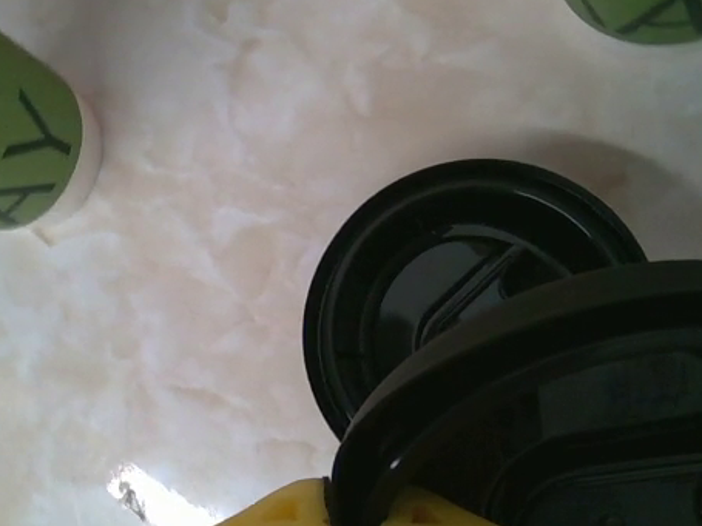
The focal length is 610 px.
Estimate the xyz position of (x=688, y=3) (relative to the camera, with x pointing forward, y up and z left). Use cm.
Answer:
(14.8, 6.3, -8.2)

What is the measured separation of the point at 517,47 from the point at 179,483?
186 millimetres

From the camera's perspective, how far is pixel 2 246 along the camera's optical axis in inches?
9.80

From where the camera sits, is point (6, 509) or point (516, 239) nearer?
point (516, 239)

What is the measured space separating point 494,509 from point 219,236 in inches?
5.92

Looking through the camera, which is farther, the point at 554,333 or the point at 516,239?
the point at 516,239

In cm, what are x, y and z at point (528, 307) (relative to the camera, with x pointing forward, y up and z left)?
(7.5, -0.6, -2.2)

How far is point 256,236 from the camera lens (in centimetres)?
21.5

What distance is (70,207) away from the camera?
0.236 meters

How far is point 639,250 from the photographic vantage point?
0.488ft

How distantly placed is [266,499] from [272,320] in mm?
127

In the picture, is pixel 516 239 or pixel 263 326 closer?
pixel 516 239

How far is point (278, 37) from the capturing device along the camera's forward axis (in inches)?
8.80

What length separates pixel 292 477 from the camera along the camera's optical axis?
0.198 m

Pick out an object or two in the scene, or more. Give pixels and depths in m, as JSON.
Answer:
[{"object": "black lid", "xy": [631, 423], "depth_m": 0.093}]

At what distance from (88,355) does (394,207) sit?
137mm

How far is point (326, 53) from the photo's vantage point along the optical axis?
21.7 cm

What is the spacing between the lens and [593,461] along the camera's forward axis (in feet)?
0.309
